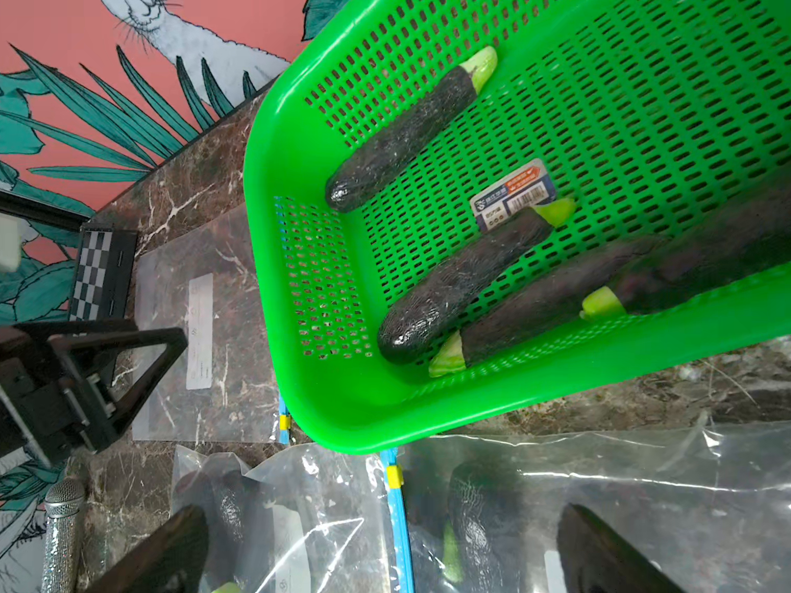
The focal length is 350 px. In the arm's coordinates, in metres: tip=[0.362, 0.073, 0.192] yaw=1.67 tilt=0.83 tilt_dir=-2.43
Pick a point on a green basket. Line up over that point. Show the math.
Green basket: pixel (664, 100)
Spot straight below the gripper: (518, 444)
Error right in the image ≈ 0.101 m
Error up in the image ≈ 0.200 m
Image right, in the arm's axes = (cos(yaw), sin(yaw)) = (cos(1.67), sin(1.67)) = (-0.099, 0.995)
Image up, in the arm's axes = (-sin(yaw), cos(yaw)) = (-0.995, -0.099)
Move = error right × image right + error up × image up = 0.101 × (-0.099, 0.995) + 0.200 × (-0.995, -0.099) = (-0.209, 0.081) m
Goal = tip + move = (0.362, 0.073) + (-0.209, 0.081) = (0.153, 0.154) m
Distance to move = √((-0.209)² + 0.081²) = 0.224 m
Lined up before moving (within 0.02 m)? 0.224 ≥ 0.02, so no
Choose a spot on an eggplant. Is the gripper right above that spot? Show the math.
Eggplant: pixel (389, 150)
Spot straight below the gripper: (518, 444)
Error right in the image ≈ -0.079 m
Error up in the image ≈ 0.215 m
Image right, in the arm's axes = (cos(yaw), sin(yaw)) = (cos(1.67), sin(1.67)) = (-0.099, 0.995)
Image up, in the arm's axes = (-sin(yaw), cos(yaw)) = (-0.995, -0.099)
Move = error right × image right + error up × image up = -0.079 × (-0.099, 0.995) + 0.215 × (-0.995, -0.099) = (-0.206, -0.100) m
Goal = tip + move = (0.362, 0.073) + (-0.206, -0.100) = (0.156, -0.027) m
Distance to move = √((-0.206)² + (-0.100)²) = 0.229 m
Lined up (within 0.02 m)? 0.229 ≥ 0.02, so no
